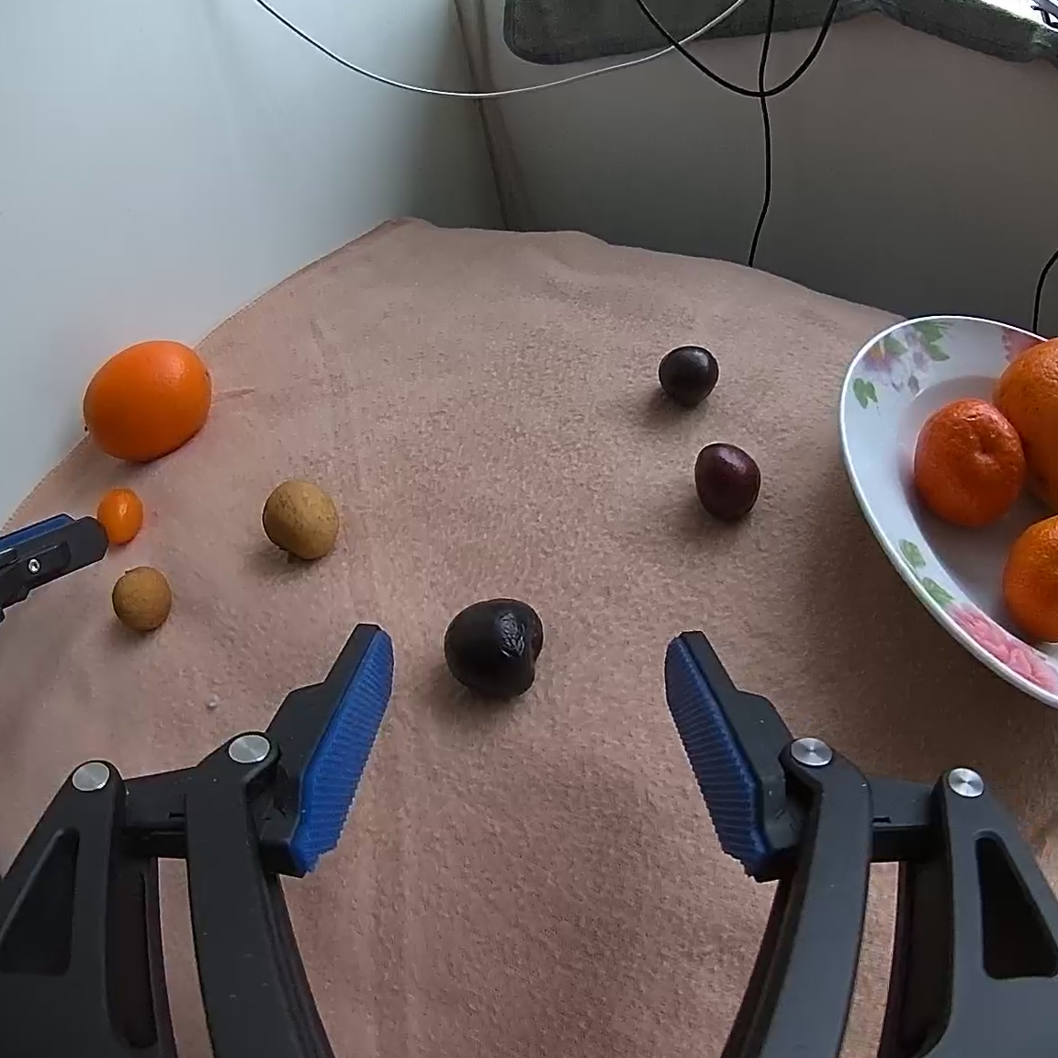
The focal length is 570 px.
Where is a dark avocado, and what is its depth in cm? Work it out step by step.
Position in the image: (491, 643)
Edge pixels: (446, 634), (537, 656)
Span in pixels = √((537 - 446)² + (656 - 634)²) = 94 px
Real span ≈ 2.5 cm
Distance from the camera = focal length · real span / span in pixels = 570 · 2.5 / 94 = 15.2 cm
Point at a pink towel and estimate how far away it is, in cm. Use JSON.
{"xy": [527, 920], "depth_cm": 10.5}
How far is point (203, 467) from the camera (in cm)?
24.7
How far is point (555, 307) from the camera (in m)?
0.281
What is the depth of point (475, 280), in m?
0.318
